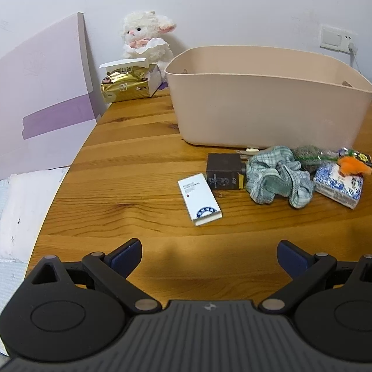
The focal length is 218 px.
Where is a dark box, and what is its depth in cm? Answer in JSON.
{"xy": [224, 176], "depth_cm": 24.6}
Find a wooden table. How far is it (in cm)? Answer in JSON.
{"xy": [128, 180], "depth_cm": 28.8}
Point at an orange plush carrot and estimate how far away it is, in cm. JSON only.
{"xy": [353, 166], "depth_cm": 22.5}
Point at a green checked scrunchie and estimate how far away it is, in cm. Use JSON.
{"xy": [278, 177], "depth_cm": 21.2}
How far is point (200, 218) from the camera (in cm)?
22.4
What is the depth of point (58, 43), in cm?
44.6
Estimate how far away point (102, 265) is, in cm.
8.3
